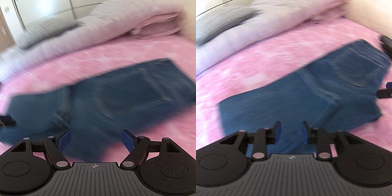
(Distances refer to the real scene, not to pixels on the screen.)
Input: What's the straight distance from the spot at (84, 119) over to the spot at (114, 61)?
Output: around 0.272 m
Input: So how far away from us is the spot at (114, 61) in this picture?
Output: around 0.432 m
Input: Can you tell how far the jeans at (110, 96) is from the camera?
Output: around 0.300 m
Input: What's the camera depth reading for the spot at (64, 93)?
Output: around 0.348 m
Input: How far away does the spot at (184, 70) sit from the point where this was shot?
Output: around 0.344 m
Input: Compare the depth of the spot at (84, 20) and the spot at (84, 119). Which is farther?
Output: the spot at (84, 20)
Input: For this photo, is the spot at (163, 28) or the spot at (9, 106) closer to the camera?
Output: the spot at (9, 106)
